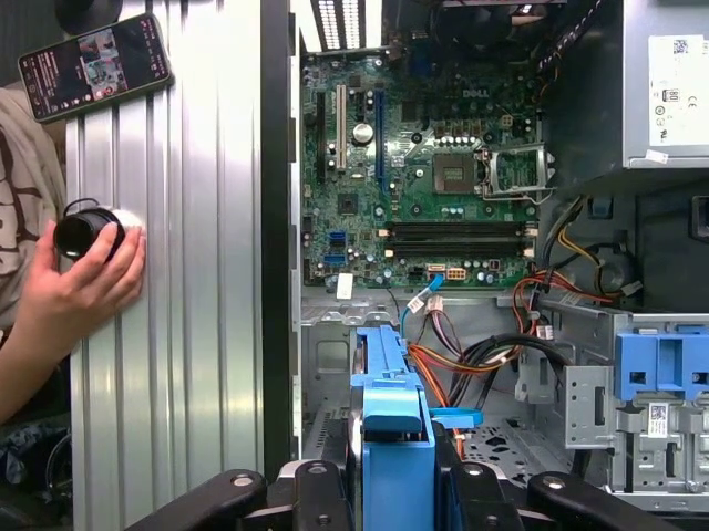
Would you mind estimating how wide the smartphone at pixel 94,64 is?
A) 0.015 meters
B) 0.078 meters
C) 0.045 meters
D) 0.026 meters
B
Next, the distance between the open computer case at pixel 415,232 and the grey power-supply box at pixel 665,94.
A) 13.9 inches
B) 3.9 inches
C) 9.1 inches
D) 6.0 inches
C
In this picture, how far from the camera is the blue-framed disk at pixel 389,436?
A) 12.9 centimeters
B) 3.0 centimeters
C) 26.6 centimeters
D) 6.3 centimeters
A
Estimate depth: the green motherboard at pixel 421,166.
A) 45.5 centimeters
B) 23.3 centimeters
A
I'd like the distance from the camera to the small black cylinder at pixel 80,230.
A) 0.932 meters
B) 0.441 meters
B
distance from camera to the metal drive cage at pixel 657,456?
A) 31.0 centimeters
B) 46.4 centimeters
A
